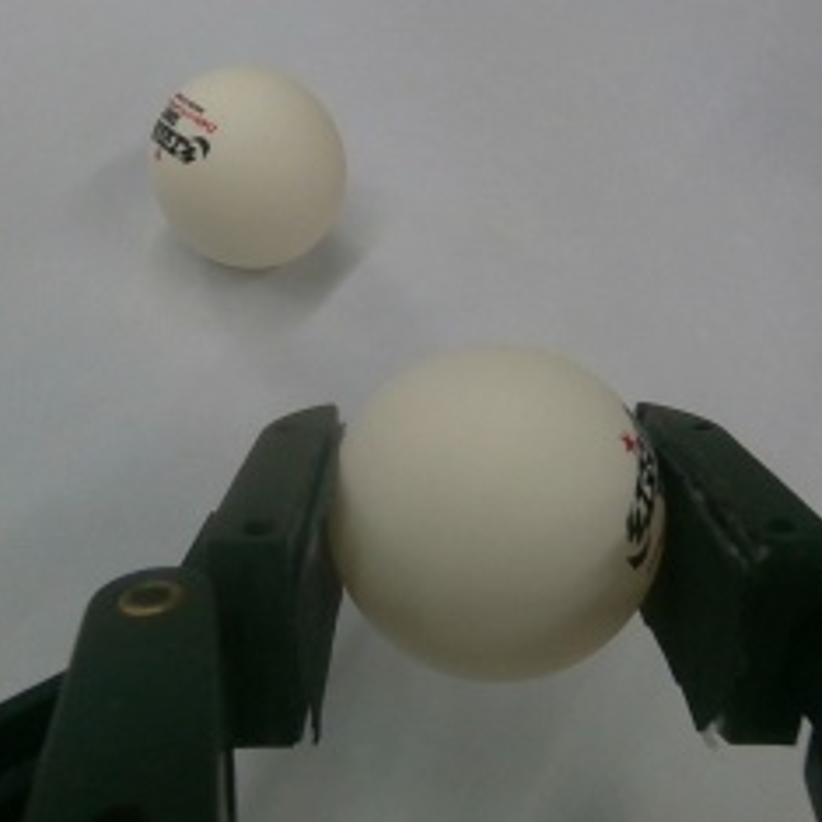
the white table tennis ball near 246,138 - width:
0.04 metres
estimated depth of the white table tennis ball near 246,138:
0.14 metres
